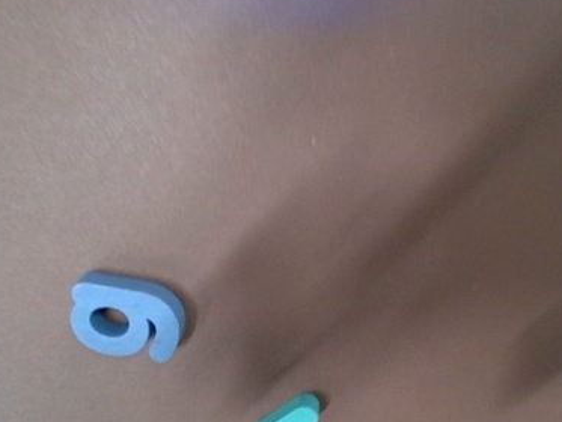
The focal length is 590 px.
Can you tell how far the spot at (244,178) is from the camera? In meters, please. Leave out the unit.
0.171

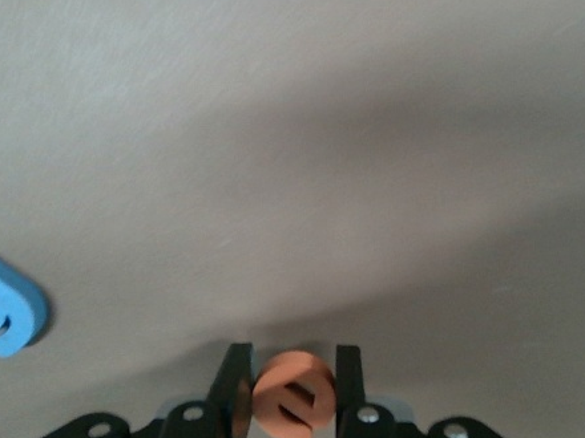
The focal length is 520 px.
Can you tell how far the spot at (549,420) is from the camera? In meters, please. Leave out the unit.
0.179

